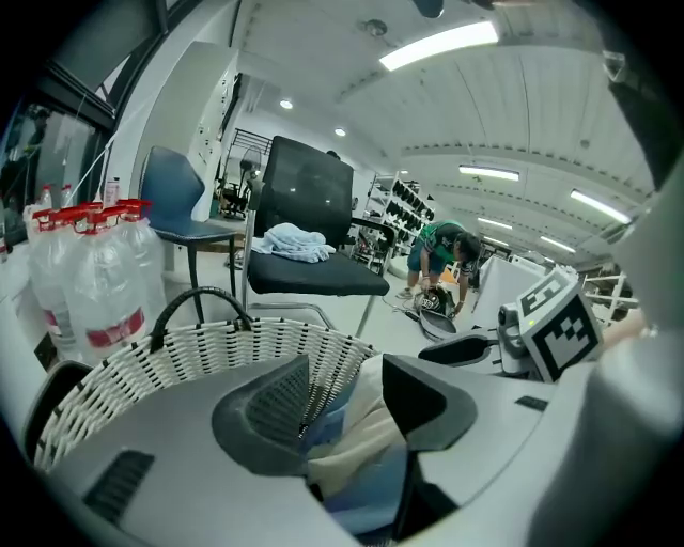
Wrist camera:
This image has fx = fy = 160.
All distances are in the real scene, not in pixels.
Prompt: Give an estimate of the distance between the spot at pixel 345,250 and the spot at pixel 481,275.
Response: 2429 mm

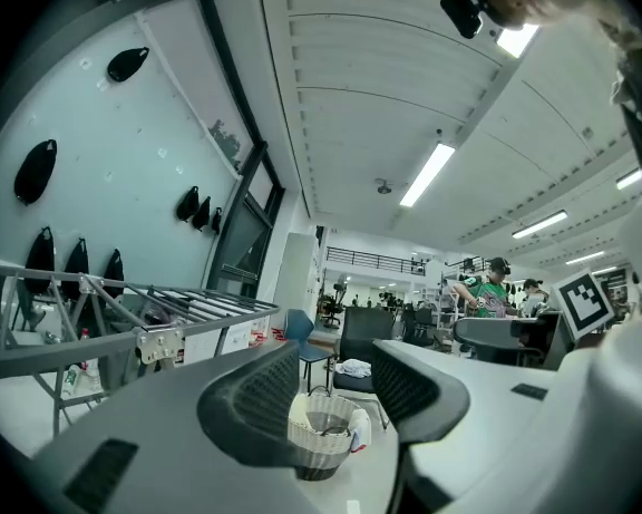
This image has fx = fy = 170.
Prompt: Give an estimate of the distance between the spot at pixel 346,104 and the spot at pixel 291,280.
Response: 2185 mm

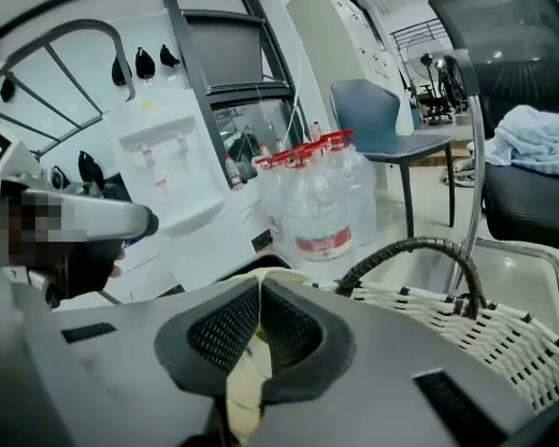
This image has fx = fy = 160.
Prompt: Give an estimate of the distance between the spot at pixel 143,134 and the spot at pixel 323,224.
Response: 591 mm

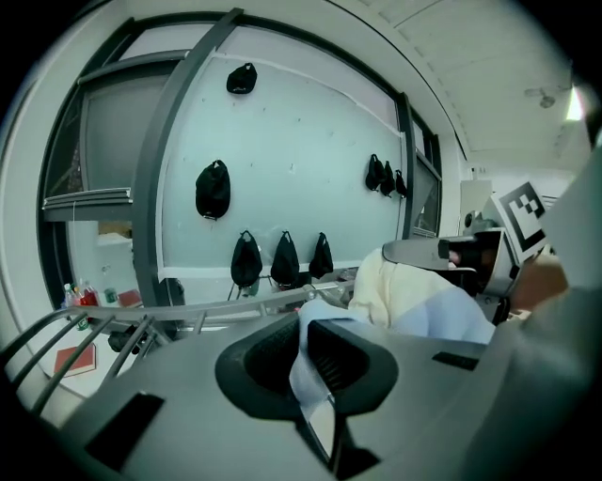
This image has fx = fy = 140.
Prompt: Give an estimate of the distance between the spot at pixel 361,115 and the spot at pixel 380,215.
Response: 776 mm

